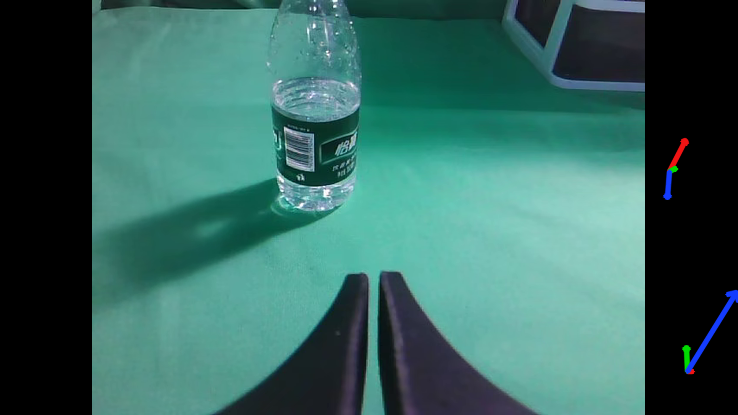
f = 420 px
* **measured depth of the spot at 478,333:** 259 mm
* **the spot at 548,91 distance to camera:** 511 mm
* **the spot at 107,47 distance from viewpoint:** 533 mm
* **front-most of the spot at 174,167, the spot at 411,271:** the spot at 411,271
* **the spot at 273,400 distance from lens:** 63 mm
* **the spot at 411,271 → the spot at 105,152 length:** 284 mm
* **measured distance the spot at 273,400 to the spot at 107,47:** 601 mm
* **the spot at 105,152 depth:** 372 mm
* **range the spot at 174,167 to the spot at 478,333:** 275 mm
